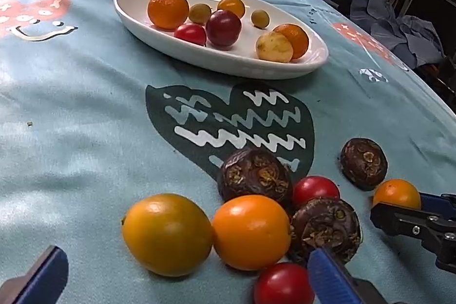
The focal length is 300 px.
How wide does the hand have to open to take the orange fruit located at (250, 226)? Report lengths in millimetres. A rough figure will do.
36 mm, roughly.
What's the camera depth reading for the dark heart? Report lengths in millimetres. A rough figure will do.
212 mm.
what depth is the white oval plate at
Report lengths in millimetres. A rough figure will do.
I'd estimate 232 mm.
For this image, determine the depth of the red tomato located at (283, 294). Report lengths in millimetres. A rough figure will do.
Roughly 118 mm from the viewpoint.
